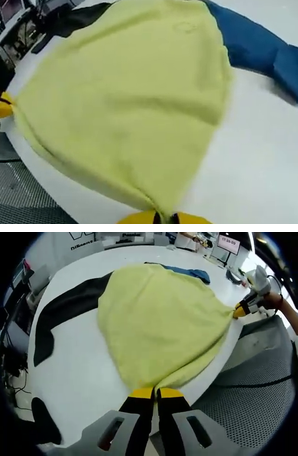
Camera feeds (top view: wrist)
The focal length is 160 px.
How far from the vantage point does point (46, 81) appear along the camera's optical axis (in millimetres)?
246

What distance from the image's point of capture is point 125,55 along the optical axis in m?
0.215

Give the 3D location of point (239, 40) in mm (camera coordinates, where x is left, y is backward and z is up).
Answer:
(-120, -183, 106)

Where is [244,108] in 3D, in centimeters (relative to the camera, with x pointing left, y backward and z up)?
(-9.4, -13.9, 0.7)

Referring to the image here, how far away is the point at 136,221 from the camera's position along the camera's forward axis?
0.274 ft

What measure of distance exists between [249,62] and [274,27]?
151mm

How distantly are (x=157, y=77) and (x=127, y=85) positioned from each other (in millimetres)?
34

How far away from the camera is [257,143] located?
0.119 metres

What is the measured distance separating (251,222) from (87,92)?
22.5 cm

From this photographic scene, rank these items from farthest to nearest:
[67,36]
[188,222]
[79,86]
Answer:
[67,36] → [79,86] → [188,222]

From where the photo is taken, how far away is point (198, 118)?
14.4cm

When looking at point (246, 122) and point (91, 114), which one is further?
point (91, 114)

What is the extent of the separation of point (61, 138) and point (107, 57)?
0.423 ft

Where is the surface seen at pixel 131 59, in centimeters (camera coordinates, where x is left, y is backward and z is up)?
(2.3, -20.6, 6.9)

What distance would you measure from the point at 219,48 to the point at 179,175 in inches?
6.19

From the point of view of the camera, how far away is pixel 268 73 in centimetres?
15.3

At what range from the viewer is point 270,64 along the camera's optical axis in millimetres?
156

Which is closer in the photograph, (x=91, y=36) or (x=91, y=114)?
(x=91, y=114)

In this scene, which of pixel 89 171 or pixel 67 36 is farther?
pixel 67 36

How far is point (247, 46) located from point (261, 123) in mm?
112

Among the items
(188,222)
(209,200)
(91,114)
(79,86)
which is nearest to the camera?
(188,222)

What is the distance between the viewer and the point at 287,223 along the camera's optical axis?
7.4cm

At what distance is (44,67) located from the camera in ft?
0.899
